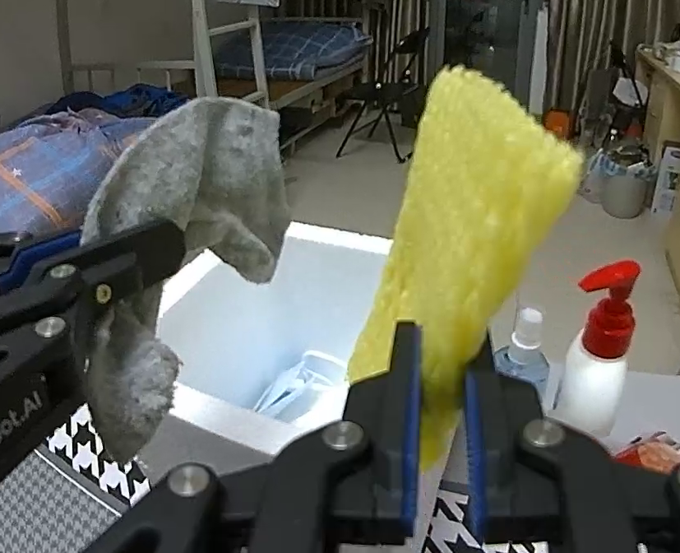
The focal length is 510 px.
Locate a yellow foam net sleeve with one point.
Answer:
(473, 221)

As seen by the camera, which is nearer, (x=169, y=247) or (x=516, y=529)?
(x=516, y=529)

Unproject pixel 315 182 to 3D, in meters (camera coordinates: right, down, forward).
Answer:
(-0.137, -0.497, 2.672)

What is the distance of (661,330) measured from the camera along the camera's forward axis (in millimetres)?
1522

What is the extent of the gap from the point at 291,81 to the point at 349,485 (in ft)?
9.951

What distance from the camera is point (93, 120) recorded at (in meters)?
1.749

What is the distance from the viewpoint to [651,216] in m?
2.190

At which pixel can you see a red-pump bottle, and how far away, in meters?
[604, 346], 0.241 meters

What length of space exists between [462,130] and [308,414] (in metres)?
0.308

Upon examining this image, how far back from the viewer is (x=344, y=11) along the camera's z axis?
3458mm

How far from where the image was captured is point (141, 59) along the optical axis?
2.651 meters

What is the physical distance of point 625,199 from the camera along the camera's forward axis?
6.996ft

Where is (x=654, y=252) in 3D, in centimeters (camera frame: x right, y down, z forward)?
(137.8, -7.5, 192.5)

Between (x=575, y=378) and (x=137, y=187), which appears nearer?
(x=137, y=187)

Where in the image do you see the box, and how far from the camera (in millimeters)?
(242, 305), 351 millimeters

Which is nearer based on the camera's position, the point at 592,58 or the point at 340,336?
the point at 340,336

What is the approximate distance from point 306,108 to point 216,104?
10.277 feet

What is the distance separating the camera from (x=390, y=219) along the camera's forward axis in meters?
2.308

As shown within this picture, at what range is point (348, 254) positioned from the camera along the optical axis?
0.332m

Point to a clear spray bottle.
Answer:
(526,346)

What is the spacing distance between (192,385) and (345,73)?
322.5cm
